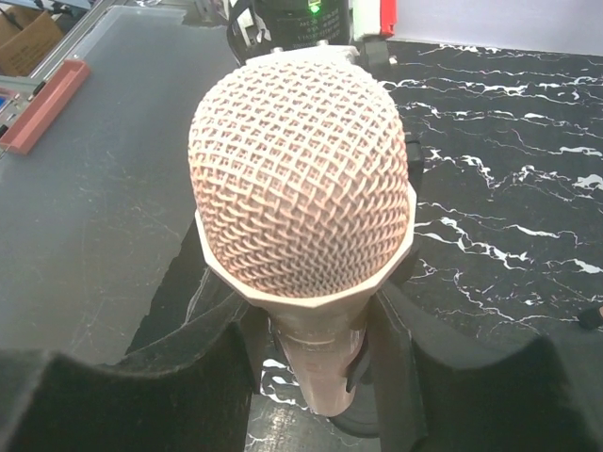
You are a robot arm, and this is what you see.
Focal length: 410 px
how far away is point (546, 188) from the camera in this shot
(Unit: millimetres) Depth: 507 millimetres.
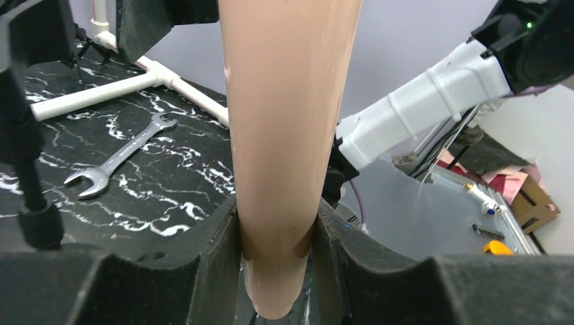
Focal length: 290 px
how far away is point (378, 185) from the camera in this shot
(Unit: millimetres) Depth: 634 millimetres.
